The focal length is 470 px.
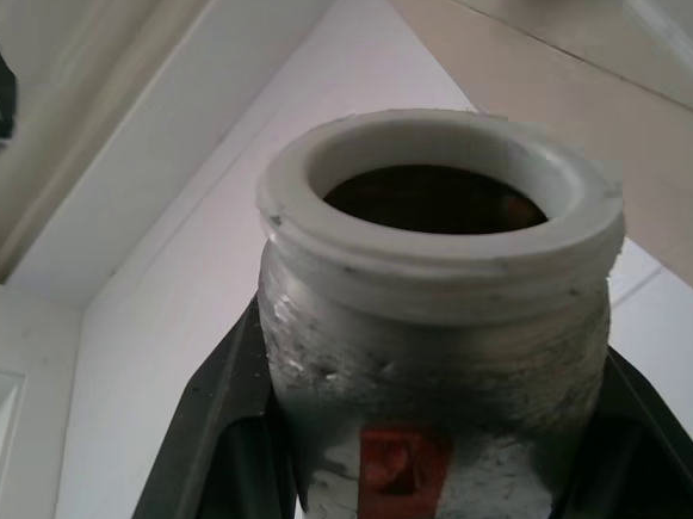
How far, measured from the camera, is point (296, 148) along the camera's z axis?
61 millimetres

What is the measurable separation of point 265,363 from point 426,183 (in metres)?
0.034

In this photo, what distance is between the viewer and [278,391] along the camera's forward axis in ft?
0.204

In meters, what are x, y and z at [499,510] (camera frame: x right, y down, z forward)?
(0.021, 0.034, 0.063)

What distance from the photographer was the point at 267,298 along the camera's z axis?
61mm

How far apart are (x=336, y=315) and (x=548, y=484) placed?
1.50 inches

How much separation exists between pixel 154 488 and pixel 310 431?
19 mm

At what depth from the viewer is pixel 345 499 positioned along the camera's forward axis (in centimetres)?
6.4

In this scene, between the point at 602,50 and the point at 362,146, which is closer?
the point at 362,146

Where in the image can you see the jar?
(439,327)

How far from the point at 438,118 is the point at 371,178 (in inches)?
0.47

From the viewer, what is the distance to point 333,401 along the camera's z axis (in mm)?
57

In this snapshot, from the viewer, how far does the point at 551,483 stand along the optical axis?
0.206 ft

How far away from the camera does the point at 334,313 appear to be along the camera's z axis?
0.053 m

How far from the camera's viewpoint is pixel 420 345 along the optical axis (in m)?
0.052

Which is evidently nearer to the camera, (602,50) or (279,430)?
(279,430)

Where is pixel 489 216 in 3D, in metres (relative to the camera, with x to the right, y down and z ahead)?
(0.020, -0.006, 0.067)
